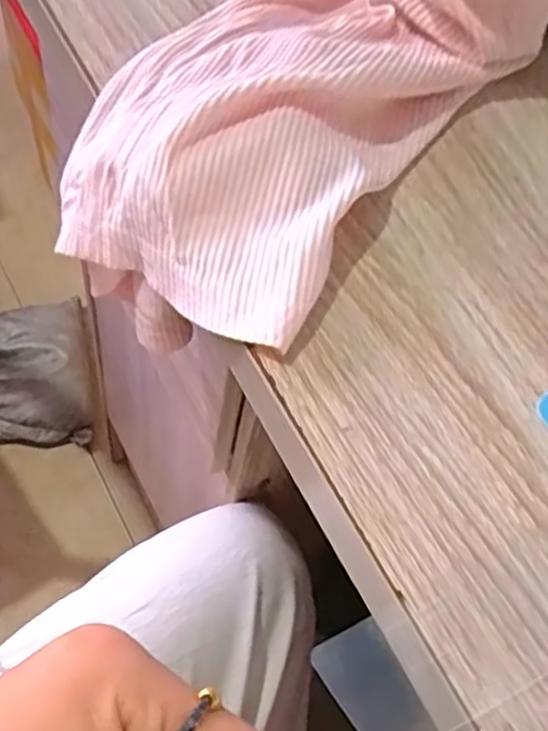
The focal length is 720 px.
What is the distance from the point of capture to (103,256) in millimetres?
318

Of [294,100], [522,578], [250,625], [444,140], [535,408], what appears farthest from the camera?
[250,625]

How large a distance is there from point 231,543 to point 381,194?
235 millimetres

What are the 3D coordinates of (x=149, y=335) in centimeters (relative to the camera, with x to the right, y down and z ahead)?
(-5.7, -1.1, 33.8)

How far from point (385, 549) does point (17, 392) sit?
872mm

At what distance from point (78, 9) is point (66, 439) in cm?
74.9

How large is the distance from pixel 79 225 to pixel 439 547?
19.6 cm

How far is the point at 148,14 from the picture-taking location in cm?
38.1

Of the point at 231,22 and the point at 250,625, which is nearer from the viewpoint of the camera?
the point at 231,22

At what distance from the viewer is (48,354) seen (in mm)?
1053

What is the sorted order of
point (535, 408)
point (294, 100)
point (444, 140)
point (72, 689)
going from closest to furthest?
1. point (72, 689)
2. point (535, 408)
3. point (294, 100)
4. point (444, 140)

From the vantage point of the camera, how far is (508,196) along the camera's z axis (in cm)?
34.5

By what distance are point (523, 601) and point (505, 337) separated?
0.103m

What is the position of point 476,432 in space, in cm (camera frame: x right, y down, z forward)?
(7.1, 2.8, 27.7)

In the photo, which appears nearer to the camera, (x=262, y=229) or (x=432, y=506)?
(x=432, y=506)

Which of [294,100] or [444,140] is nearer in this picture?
[294,100]

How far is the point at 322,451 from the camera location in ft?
0.861

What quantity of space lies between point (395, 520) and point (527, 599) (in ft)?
0.163

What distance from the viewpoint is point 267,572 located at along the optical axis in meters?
0.461

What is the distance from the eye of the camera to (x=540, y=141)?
36.4 cm

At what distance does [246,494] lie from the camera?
526 millimetres

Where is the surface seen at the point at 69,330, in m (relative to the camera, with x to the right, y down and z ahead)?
(-0.301, -0.044, 1.078)

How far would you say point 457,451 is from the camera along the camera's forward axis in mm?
272
